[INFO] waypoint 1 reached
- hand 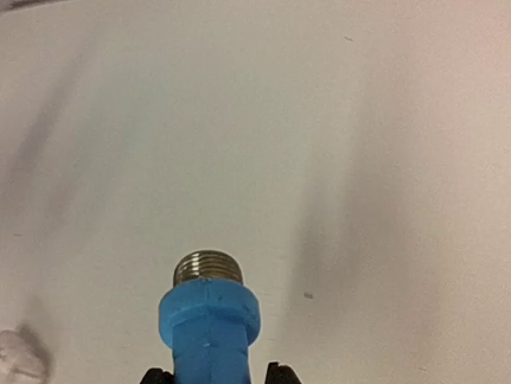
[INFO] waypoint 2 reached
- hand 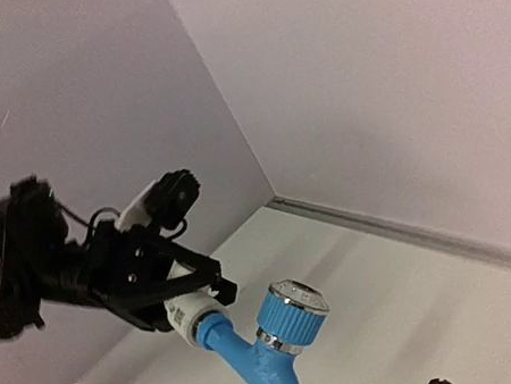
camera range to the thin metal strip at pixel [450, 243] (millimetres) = 538
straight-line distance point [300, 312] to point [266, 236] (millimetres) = 546
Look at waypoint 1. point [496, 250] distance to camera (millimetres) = 274
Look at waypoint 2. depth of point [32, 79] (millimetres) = 569
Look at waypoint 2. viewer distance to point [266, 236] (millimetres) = 758
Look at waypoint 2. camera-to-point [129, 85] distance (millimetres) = 676
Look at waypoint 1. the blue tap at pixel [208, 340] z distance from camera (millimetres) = 88
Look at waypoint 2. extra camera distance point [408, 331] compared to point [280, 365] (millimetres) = 231
